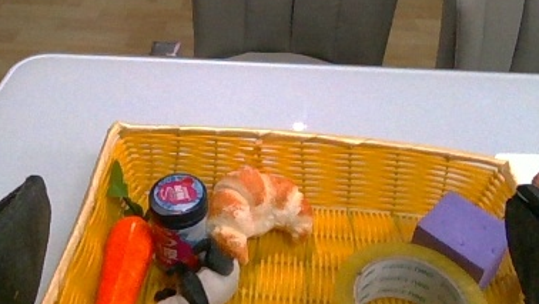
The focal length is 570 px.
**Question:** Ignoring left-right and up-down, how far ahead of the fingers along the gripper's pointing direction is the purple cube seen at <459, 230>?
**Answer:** Approx. 25.2 centimeters.

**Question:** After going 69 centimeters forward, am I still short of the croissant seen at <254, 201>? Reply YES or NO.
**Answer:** NO.

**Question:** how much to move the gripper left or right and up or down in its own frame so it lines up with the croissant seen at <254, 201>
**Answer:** Right by 2.1 centimeters, then down by 26.6 centimeters.

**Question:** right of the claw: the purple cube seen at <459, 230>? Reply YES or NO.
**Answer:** YES.

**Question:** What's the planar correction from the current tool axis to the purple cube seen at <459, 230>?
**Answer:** Right by 18.2 centimeters, then down by 25.9 centimeters.

